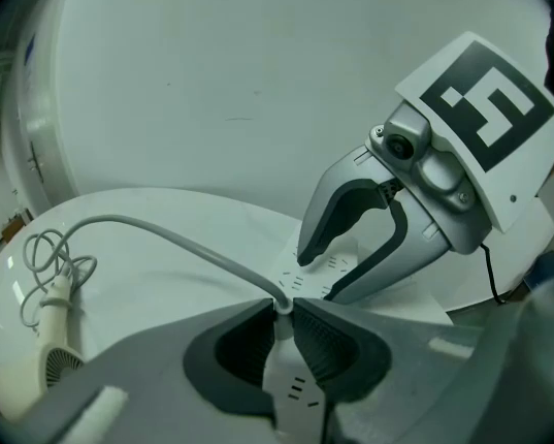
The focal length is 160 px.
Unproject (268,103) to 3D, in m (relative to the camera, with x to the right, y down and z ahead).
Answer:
(-0.016, -0.219, 0.246)

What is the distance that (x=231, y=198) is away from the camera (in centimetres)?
36.8

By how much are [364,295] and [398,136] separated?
107mm

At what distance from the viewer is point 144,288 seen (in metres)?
0.148

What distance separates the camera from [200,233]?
236mm

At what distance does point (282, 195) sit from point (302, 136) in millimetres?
135

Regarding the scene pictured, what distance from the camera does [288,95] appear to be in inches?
9.23

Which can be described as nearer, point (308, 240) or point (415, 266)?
point (415, 266)

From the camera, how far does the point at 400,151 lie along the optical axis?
2.80 inches

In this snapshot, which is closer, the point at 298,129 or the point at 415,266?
the point at 415,266

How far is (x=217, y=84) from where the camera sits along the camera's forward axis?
22.7cm

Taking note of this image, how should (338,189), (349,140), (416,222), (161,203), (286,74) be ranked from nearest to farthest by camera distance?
(416,222) < (338,189) < (286,74) < (349,140) < (161,203)

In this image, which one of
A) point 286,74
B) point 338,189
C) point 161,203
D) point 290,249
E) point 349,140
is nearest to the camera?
point 338,189

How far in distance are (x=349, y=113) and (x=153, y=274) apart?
407mm

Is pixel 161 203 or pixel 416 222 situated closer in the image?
pixel 416 222

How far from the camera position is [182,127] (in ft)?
0.913

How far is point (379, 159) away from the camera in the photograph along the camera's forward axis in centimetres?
9.3

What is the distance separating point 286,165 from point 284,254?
0.208 m

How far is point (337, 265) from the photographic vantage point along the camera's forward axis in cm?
16.5

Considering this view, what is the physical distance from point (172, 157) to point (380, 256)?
43.0 centimetres

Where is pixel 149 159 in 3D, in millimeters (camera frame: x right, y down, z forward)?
(-333, -161, 323)

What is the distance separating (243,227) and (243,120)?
0.207 m

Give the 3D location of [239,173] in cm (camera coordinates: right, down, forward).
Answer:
(-8.3, -10.6, 33.2)
